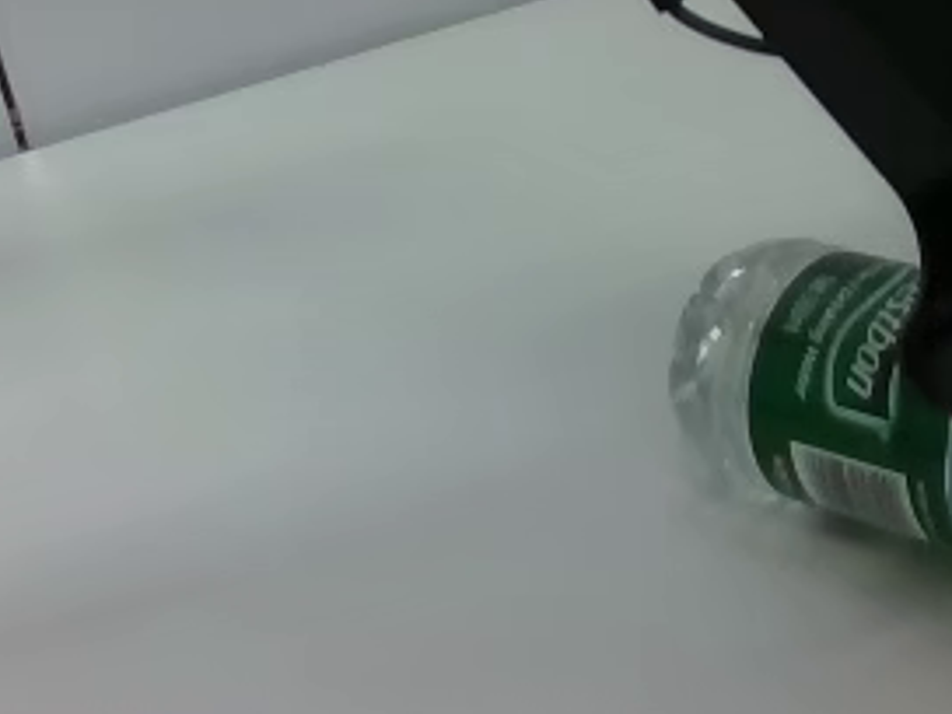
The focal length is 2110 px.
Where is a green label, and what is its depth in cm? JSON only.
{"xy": [848, 439], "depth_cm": 45.6}
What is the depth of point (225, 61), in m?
0.90
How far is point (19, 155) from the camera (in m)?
0.88
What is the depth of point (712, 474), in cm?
53.3
